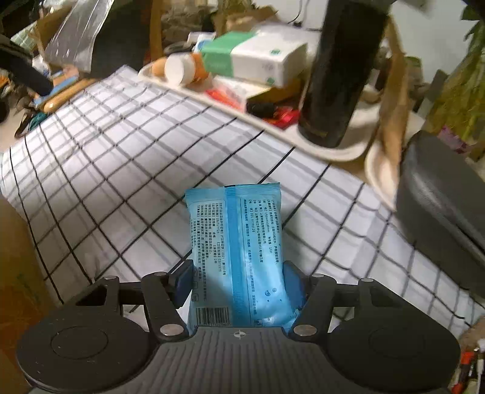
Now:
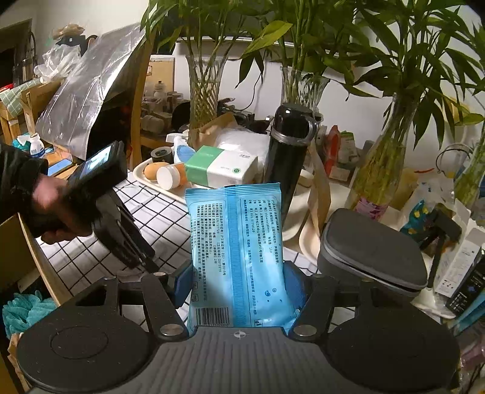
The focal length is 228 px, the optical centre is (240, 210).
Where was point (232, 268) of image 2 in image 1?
moved
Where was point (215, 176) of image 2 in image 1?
[243, 61]
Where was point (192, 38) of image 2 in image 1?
out of view
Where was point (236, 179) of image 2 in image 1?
[275, 62]
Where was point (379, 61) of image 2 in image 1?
out of view
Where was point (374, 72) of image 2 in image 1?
out of view
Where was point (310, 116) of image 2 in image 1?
out of view
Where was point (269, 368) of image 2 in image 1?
on the gripper
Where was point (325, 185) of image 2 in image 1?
[405, 92]
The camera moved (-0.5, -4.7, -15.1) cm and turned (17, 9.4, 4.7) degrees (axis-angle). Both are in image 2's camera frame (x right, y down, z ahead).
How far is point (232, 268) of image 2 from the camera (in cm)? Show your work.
In image 1: it moved, so can't triangulate
Depth by eye ≈ 12.4 cm
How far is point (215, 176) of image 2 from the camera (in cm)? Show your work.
In image 1: (243, 61)
Lens distortion: too large to triangulate
Depth by eye ≈ 44.7 cm
